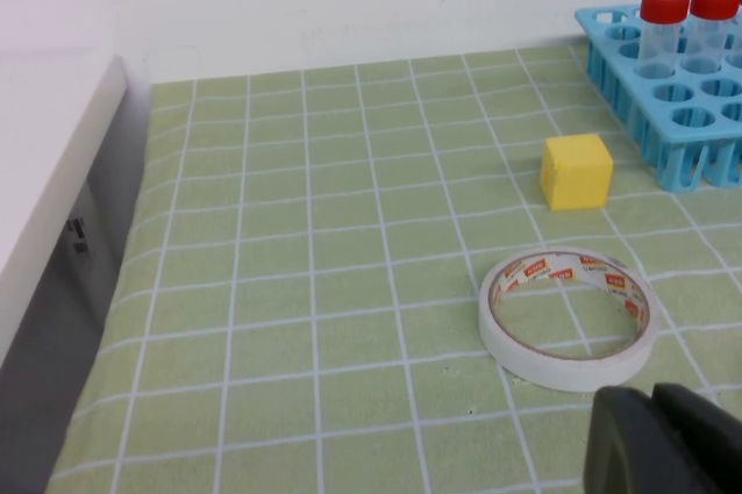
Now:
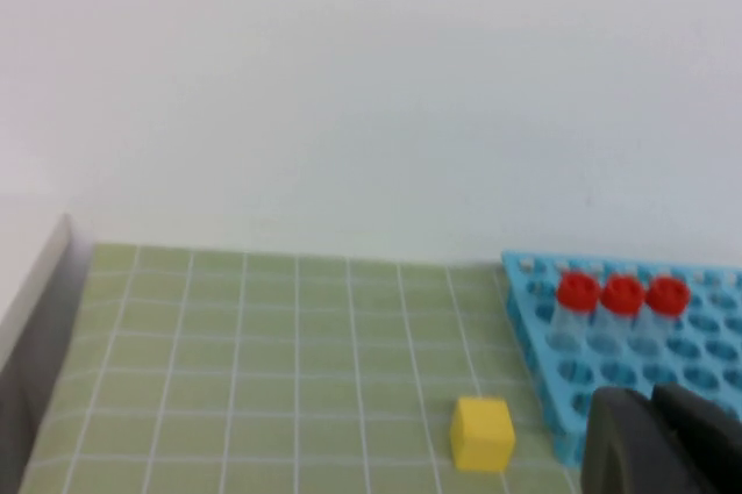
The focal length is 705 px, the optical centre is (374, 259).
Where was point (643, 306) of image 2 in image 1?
[740, 9]
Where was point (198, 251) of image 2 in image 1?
[254, 77]
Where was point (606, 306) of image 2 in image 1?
[698, 15]
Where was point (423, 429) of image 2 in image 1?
[511, 184]
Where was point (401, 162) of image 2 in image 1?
out of view
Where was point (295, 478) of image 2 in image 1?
[384, 238]
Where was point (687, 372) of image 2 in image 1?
out of view
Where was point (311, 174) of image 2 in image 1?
out of view
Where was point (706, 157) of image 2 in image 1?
out of view
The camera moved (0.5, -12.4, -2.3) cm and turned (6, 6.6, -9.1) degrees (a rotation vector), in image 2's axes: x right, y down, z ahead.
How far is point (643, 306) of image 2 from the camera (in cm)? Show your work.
Same point in image 1: (740, 9)
Lens distortion: small
Corrected for the turn = (740, 9) rotated by (-6, -6.6, 9.1) degrees = (661, 149)
Shift in y = 149 - 306 = -157 px
Pixels from centre = 149 - 259 = -110 px
Depth = (focal length * move down - pixels from centre * move ahead) / shift = (705 * (-12.4) - (-110) * (-2.3)) / (-157) = (-8742 - 253) / (-157) = -8995 / (-157) = 57.3 cm
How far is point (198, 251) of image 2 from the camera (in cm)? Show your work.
Same point in image 1: (254, 77)
Lens distortion: small
Corrected for the turn = (254, 77) rotated by (-6, -6.6, 9.1) degrees = (197, 127)
Shift in y = 127 - 251 = -124 px
Pixels from centre = 127 - 259 = -132 px
Depth = (focal length * move down - pixels from centre * move ahead) / shift = (705 * (-12.4) - (-132) * (-2.3)) / (-124) = (-8742 - 303.6) / (-124) = -9045.6 / (-124) = 72.9 cm
